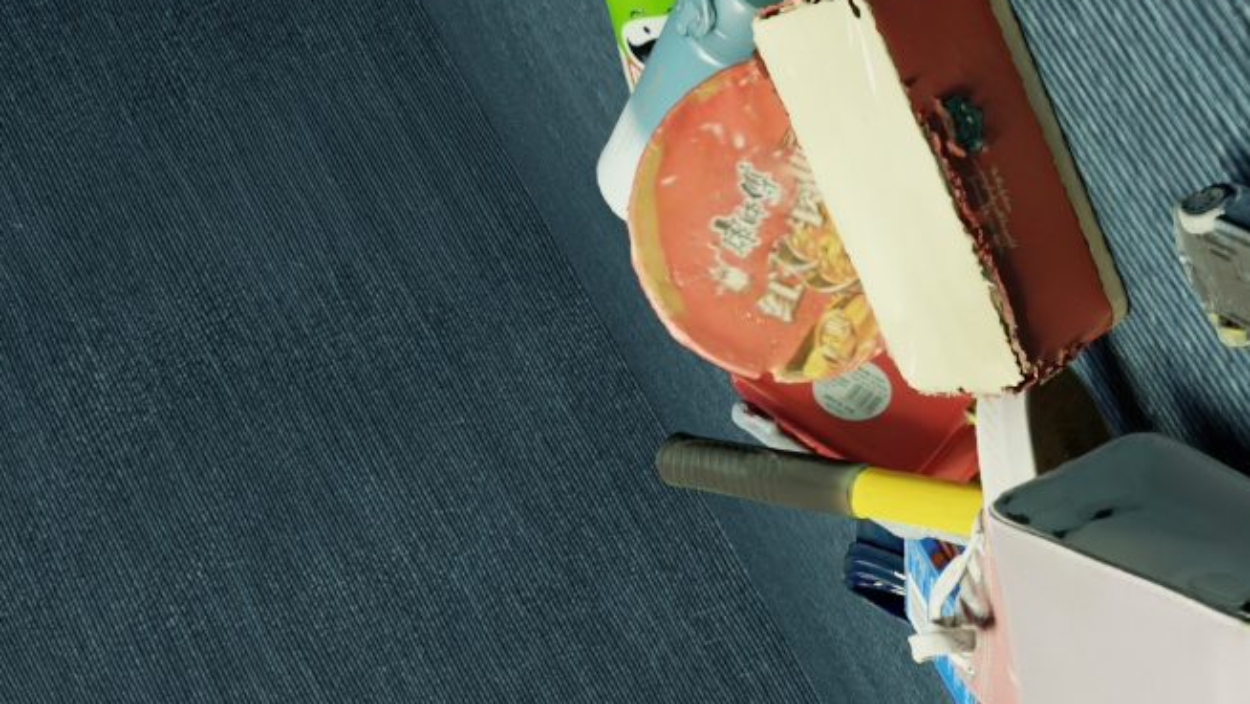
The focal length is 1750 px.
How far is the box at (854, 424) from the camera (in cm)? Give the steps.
Edges: (731, 382), (975, 431)
Actual size ≈ 14.3 cm
Size in pixels = √((975 − 731)² + (431 − 382)²) = 249 px
Depth = focal length × actual size ÷ size in pixels = 1750 × 14.3 ÷ 249 = 100.5 cm
